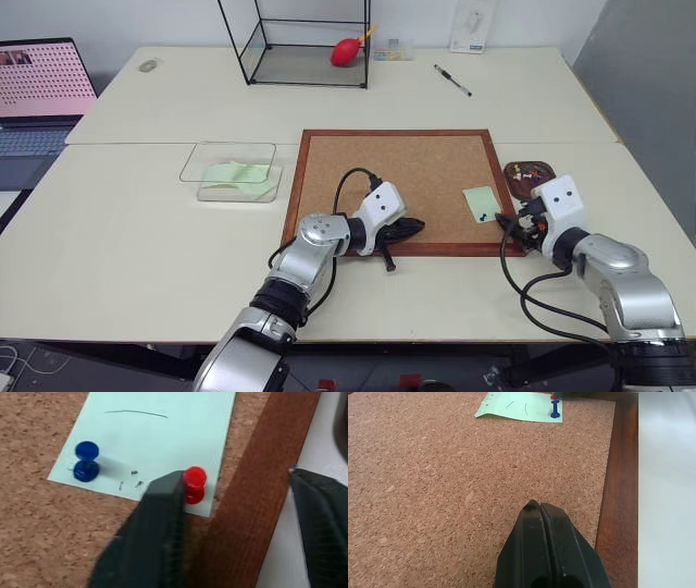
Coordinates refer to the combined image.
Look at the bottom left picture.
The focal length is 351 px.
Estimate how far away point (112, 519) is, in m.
0.10
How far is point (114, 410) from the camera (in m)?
0.12
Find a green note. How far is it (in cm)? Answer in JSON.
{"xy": [157, 420], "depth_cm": 11.9}
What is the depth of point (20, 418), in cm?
11.5
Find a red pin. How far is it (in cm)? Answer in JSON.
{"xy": [195, 481], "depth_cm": 9.8}
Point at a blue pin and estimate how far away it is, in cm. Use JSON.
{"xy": [87, 460], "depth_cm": 9.9}
